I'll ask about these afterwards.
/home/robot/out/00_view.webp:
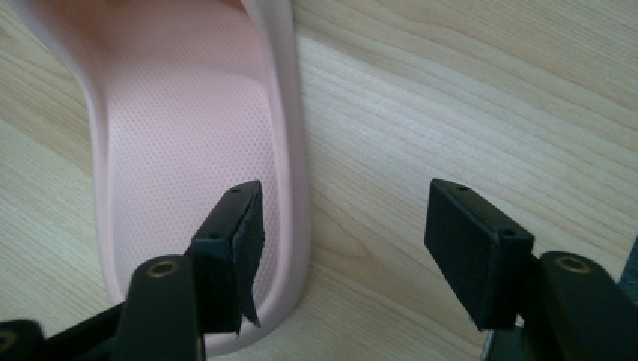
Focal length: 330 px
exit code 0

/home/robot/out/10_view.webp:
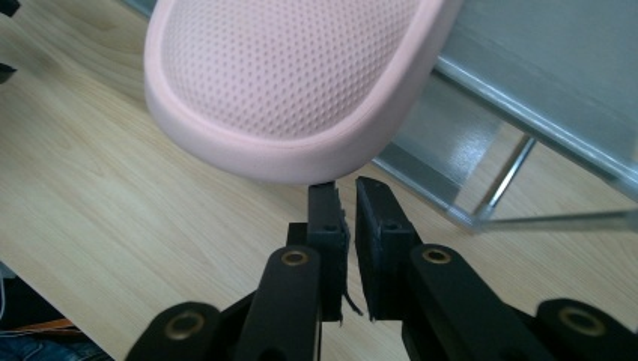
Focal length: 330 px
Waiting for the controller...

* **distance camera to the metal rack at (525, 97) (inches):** 4.7
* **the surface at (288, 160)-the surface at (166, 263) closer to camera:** surface at (288, 160)
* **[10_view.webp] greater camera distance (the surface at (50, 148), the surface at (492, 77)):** surface at (50, 148)
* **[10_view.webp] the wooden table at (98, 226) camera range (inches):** 12.6
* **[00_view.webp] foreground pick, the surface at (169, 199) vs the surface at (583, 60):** surface at (169, 199)
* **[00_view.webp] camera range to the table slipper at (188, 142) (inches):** 5.4
